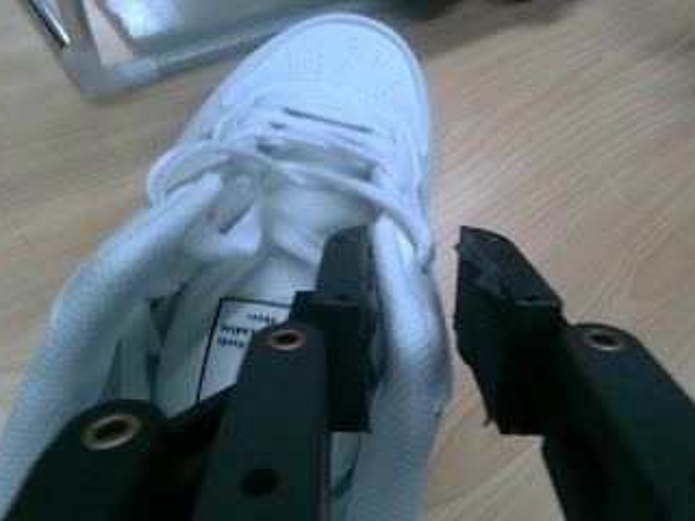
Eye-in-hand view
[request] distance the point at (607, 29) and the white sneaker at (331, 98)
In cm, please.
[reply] 30
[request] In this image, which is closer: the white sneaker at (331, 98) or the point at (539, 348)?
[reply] point at (539, 348)
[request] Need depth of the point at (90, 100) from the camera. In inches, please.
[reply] 9
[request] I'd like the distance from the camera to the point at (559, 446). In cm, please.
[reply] 7
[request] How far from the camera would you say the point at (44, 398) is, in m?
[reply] 0.09
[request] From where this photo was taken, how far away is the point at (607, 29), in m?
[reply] 0.35
